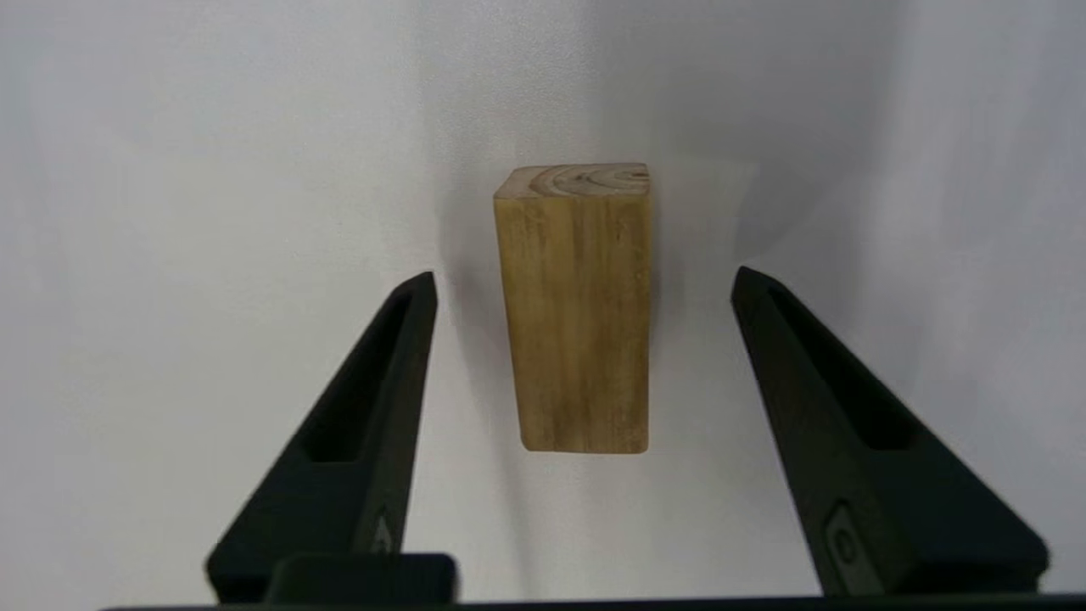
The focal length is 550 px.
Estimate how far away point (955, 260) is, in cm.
12.4
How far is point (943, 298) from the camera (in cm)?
12.8
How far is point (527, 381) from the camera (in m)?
0.114
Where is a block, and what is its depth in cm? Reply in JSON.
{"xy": [571, 209], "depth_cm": 9.7}
